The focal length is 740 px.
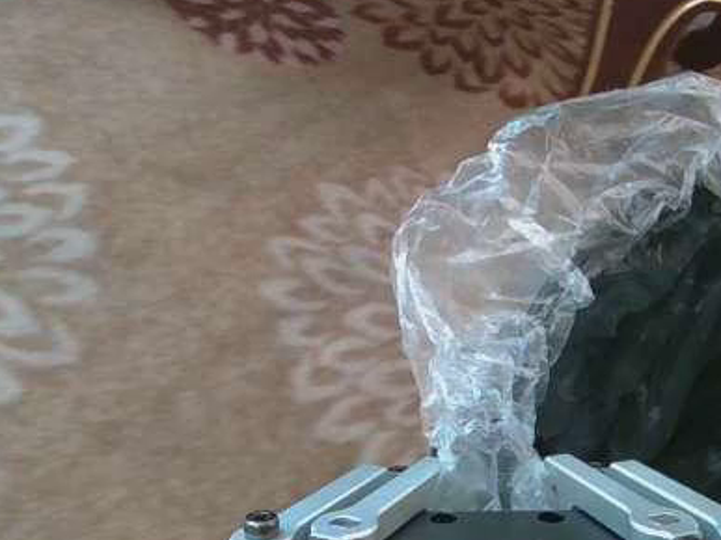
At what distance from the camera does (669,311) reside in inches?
8.23

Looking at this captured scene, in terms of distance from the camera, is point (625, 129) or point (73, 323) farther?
point (73, 323)

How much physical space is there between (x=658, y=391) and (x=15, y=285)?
0.472 metres

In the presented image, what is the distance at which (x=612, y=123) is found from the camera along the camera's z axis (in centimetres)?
19.3

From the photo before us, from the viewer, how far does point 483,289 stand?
174mm

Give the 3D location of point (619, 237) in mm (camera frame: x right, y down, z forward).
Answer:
(68, -9, 186)

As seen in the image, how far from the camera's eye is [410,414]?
0.588m

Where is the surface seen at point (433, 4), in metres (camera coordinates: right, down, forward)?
(0.106, -0.382, 1.055)

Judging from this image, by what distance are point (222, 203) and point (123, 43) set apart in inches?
8.92

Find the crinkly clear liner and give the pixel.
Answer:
(589, 194)

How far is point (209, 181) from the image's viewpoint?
26.74 inches

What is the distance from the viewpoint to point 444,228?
0.180 metres

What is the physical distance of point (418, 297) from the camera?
0.580ft

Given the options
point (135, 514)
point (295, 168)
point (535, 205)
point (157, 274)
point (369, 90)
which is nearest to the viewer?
point (535, 205)

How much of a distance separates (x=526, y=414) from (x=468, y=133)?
741 mm

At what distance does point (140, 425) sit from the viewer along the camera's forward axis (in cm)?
51.2

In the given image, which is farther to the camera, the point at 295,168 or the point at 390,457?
the point at 295,168

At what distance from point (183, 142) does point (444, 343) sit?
1.896 feet
